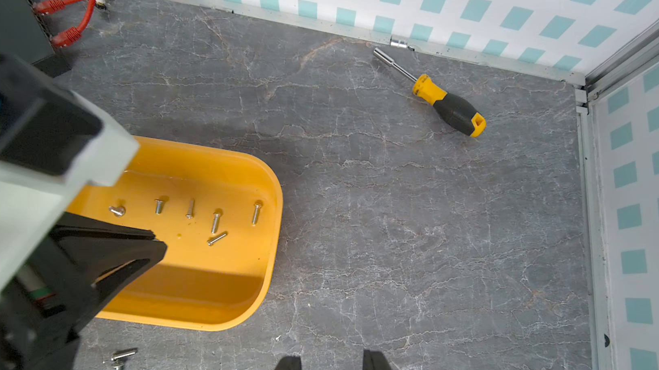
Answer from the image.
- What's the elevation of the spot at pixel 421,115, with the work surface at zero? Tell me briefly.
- Its height is 0.0 centimeters.
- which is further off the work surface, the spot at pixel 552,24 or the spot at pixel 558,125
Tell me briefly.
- It's the spot at pixel 552,24.
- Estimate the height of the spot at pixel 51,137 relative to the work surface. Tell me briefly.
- It's 22.6 centimeters up.
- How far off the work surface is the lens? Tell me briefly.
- The camera is at 33.7 centimeters.
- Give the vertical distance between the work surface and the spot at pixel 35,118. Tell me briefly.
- Its height is 23.3 centimeters.
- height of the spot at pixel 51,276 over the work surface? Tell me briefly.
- It's 19.2 centimeters up.
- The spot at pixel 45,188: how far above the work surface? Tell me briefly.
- Its height is 21.7 centimeters.
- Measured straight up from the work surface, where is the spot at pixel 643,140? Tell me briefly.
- It's 2.1 centimeters up.
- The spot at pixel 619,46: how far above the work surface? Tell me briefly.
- Its height is 3.6 centimeters.
